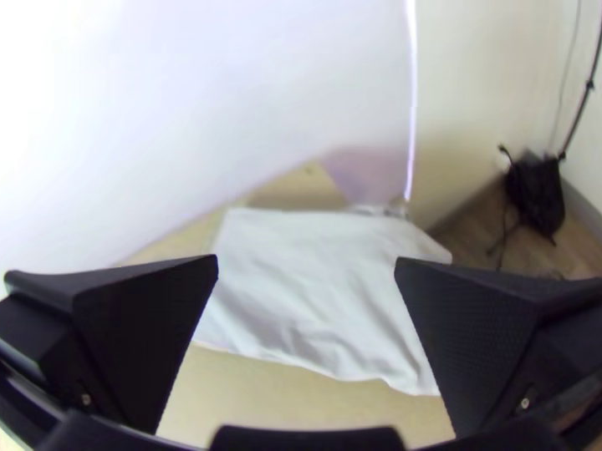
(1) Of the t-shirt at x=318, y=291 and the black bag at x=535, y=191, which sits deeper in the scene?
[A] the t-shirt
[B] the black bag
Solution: B
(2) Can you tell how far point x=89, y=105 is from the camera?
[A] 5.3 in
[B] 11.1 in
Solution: B
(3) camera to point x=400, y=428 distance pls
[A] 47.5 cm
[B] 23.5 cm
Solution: B
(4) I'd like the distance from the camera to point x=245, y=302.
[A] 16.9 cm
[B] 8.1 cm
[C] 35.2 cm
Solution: C
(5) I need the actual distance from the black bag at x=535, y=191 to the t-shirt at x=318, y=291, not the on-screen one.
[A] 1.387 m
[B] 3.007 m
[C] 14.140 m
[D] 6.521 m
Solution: A
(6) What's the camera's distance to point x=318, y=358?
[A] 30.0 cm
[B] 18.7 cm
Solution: A
